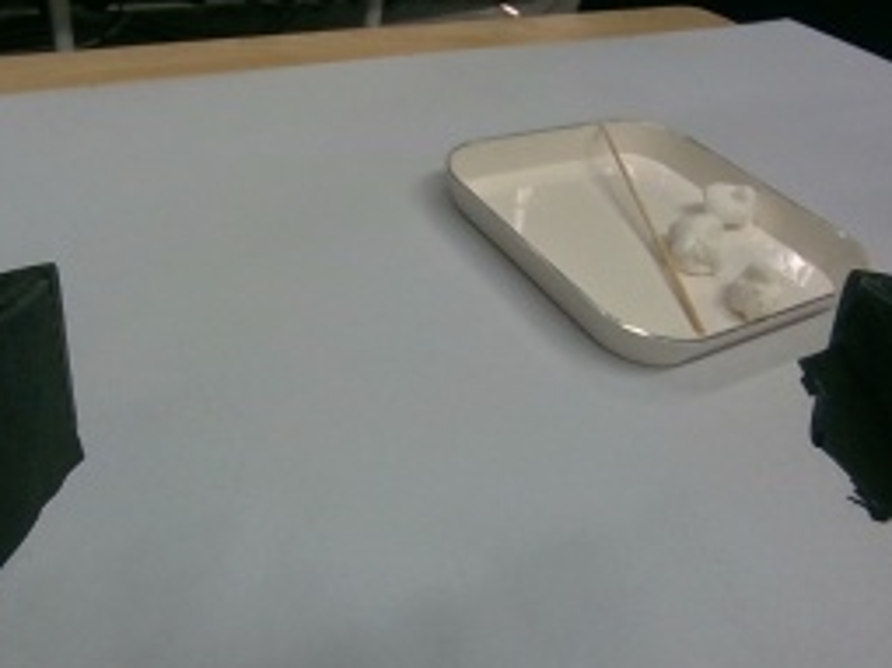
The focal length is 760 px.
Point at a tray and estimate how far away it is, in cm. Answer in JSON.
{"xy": [645, 347], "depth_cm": 27.0}
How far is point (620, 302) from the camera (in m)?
0.310
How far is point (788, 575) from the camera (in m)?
0.218
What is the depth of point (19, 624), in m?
0.182
